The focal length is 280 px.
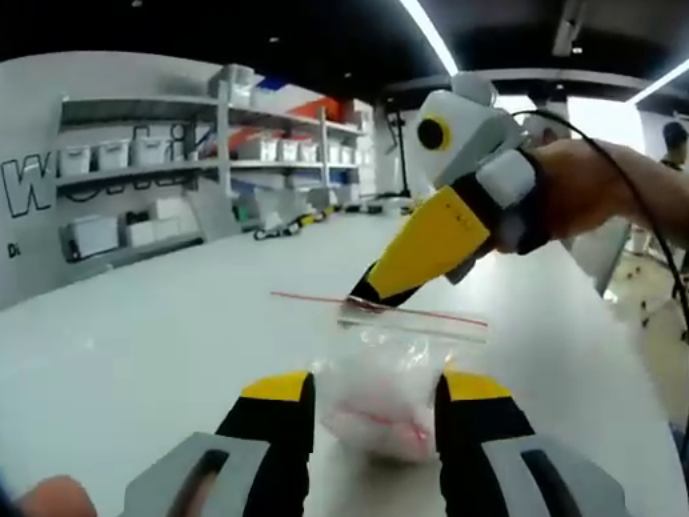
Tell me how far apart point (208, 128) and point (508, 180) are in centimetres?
331.0

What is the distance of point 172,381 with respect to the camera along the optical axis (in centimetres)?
21.3

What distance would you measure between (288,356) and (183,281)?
41.8cm

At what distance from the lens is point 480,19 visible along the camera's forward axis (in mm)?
2397

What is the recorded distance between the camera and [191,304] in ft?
1.356

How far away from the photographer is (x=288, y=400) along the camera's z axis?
0.089m

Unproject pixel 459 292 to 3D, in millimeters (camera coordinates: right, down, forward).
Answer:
(157, 48, 364)

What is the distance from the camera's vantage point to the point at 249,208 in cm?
269.4

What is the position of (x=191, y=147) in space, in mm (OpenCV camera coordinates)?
(-1658, -1148, 2503)

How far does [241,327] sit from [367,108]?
538.1cm

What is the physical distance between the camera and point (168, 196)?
2387 mm

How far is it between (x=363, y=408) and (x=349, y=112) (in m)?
5.078

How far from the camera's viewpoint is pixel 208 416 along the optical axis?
0.174m

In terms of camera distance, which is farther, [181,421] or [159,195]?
[159,195]

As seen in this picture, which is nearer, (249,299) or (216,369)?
(216,369)

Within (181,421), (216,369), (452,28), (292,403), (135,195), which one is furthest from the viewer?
(452,28)

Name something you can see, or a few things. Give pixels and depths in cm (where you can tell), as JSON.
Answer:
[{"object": "resealable bag", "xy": [380, 376], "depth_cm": 11.1}, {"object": "table", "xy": [143, 332], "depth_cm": 31.1}, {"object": "red seal", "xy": [383, 309]}]

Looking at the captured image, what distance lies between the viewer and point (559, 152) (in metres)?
0.150
